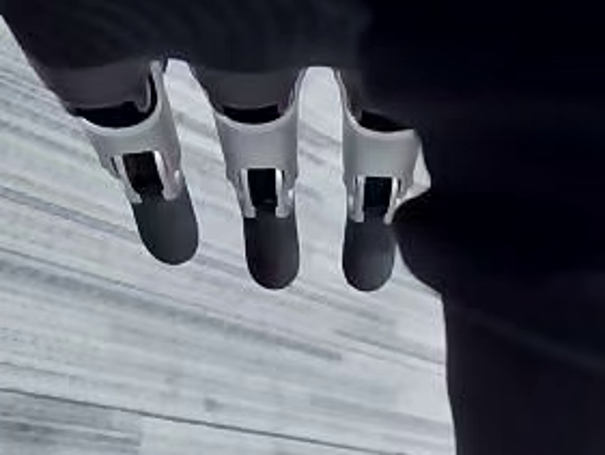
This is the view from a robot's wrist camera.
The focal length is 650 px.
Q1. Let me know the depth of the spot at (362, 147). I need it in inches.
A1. 6.0 inches

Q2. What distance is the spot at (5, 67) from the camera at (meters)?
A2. 0.655 meters

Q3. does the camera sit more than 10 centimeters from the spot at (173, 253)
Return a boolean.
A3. True

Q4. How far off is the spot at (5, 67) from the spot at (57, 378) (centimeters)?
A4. 27.6 centimeters

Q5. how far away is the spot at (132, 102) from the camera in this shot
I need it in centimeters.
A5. 13.8 centimeters

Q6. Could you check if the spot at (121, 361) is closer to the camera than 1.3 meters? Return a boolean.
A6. True

